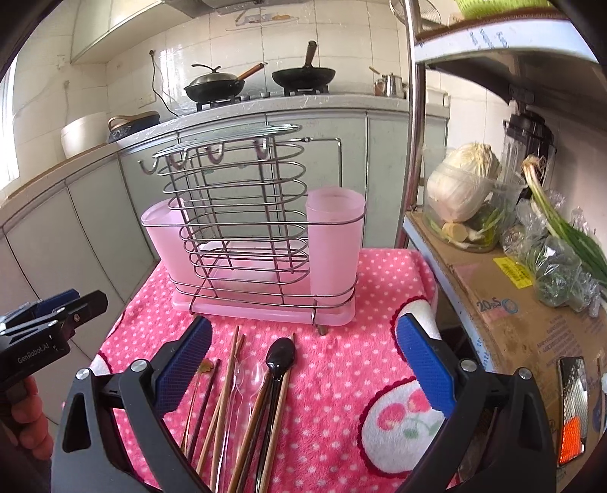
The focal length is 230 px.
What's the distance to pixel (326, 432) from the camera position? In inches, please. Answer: 7.3 inches.
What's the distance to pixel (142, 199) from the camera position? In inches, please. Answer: 37.9 inches.
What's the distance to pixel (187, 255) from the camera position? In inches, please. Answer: 11.2 inches.
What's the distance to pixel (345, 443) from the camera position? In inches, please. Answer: 6.8 inches.
